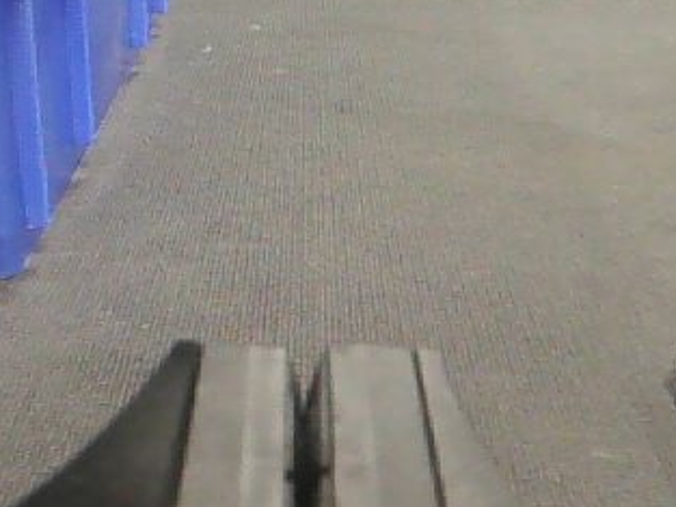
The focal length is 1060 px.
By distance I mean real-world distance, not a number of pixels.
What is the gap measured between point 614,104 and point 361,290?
0.987ft

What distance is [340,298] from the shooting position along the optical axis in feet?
1.420

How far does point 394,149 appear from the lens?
587 millimetres

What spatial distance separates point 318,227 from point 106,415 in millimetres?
169

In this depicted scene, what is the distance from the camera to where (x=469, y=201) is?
0.529 metres

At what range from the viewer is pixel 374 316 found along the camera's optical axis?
1.389 ft

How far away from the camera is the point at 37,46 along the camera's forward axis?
1.456ft

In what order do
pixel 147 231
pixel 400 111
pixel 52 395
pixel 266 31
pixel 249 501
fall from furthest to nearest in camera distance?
pixel 266 31
pixel 400 111
pixel 147 231
pixel 52 395
pixel 249 501

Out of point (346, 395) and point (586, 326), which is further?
point (586, 326)

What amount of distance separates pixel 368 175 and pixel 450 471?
466 mm

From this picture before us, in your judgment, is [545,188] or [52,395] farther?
[545,188]

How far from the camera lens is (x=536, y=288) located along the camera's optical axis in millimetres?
451

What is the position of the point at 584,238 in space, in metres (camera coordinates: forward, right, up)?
(0.495, 0.112, 0.007)

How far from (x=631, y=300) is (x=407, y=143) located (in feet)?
0.627

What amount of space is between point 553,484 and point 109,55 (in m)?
0.391

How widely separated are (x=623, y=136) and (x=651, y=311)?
206mm

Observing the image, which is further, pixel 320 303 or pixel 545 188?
pixel 545 188

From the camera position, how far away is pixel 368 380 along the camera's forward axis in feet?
0.335

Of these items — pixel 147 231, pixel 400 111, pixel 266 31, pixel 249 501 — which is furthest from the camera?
pixel 266 31

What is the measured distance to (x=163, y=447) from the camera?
8.8 cm

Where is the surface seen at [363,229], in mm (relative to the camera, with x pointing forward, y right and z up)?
(495, 12, 11)

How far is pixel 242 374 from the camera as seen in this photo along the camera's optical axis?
0.101 metres

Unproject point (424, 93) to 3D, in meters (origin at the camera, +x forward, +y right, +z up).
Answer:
(0.680, 0.055, 0.102)
